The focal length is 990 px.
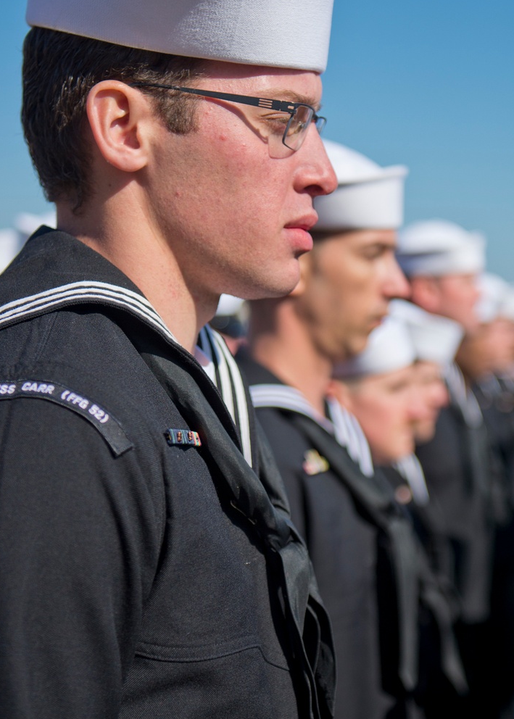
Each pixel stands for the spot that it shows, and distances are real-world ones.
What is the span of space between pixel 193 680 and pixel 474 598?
160 inches

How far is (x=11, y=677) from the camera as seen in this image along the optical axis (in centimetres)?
107

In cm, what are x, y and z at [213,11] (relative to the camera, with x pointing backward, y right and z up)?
(-152, -7, 52)

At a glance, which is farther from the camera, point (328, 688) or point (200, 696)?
point (328, 688)

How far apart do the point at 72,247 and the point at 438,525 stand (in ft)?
10.3

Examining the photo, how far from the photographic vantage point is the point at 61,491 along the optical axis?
3.75 ft

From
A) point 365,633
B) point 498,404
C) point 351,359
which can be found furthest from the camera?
point 498,404

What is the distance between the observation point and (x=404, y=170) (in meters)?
3.35

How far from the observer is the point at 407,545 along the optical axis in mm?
2893

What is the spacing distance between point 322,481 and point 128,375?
1350 mm

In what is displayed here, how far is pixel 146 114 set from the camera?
1503 mm

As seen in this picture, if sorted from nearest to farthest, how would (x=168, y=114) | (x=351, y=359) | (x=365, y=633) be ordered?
(x=168, y=114) → (x=365, y=633) → (x=351, y=359)

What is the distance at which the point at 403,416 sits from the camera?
3.53 meters

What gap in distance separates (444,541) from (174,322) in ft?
9.62

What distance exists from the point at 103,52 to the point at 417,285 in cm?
435

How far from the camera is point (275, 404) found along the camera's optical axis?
2.62 m

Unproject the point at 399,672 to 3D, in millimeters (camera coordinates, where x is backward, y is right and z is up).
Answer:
(-2815, 411, -906)

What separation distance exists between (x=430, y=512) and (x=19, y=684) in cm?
335

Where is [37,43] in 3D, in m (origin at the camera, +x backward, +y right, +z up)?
(-1.61, -0.35, 0.50)

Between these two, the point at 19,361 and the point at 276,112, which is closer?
the point at 19,361

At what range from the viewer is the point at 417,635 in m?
3.03

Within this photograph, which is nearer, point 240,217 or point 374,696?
point 240,217

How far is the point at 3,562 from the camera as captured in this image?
109 cm
